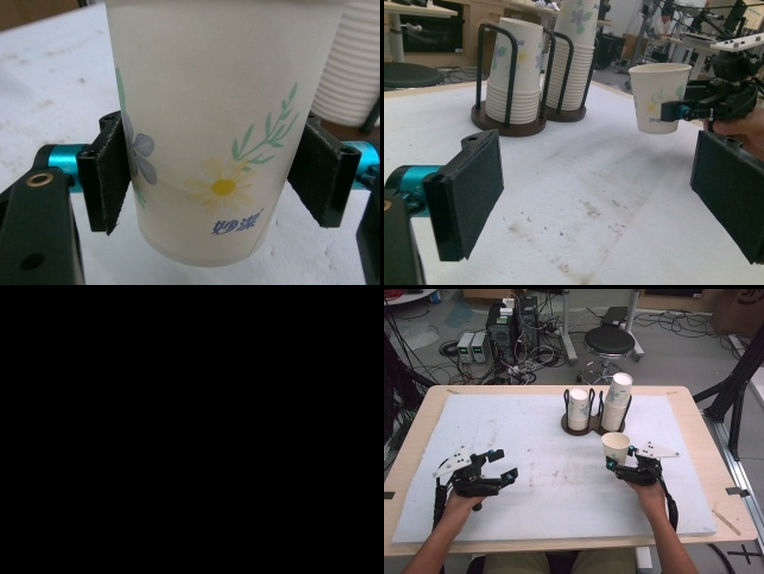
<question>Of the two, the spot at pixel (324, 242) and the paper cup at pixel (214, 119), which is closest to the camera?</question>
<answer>The paper cup at pixel (214, 119)</answer>
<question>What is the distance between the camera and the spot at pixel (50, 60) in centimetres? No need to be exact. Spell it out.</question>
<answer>Thirty-six centimetres</answer>
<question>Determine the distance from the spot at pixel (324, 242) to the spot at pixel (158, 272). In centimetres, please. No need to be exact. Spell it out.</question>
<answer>Nine centimetres</answer>
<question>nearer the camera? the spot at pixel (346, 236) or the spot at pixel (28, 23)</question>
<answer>The spot at pixel (346, 236)</answer>
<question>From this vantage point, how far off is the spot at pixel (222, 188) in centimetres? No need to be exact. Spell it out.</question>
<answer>Seven centimetres</answer>
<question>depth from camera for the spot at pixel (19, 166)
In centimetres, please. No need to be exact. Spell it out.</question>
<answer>Twenty centimetres</answer>
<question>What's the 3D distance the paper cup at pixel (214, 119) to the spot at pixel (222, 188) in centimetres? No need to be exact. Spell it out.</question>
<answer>Two centimetres</answer>
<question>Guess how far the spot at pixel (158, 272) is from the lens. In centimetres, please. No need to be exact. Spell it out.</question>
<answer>Thirteen centimetres</answer>
